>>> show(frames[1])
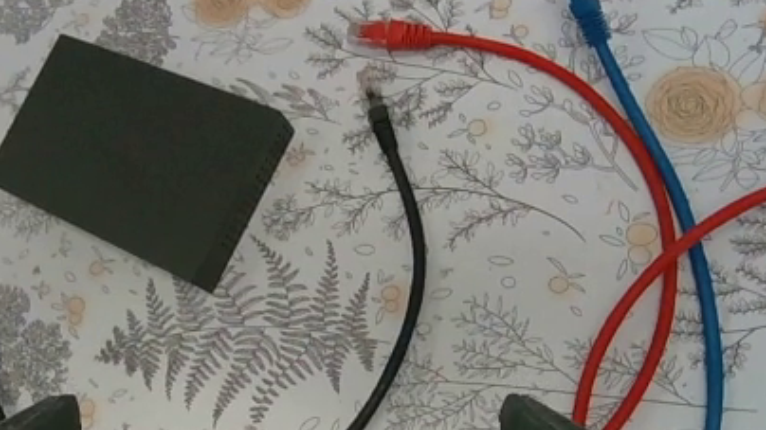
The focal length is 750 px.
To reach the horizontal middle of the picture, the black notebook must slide right.
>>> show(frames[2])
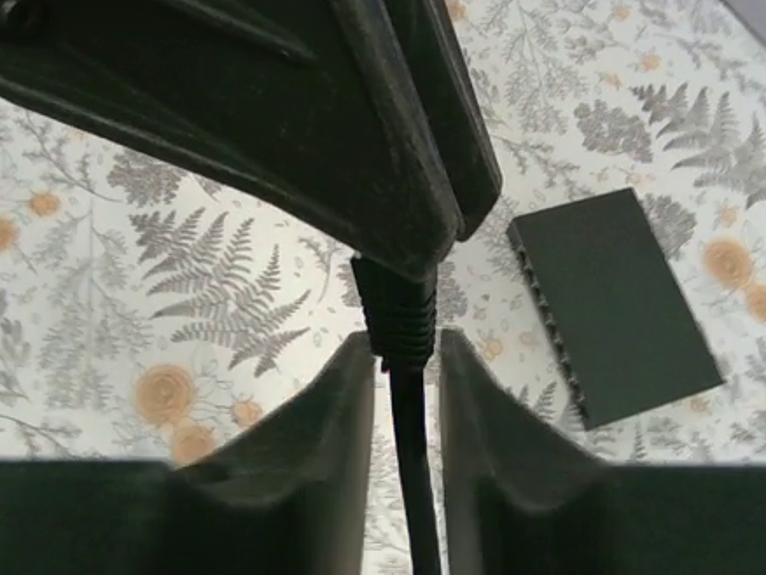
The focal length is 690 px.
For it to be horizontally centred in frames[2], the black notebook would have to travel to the left.
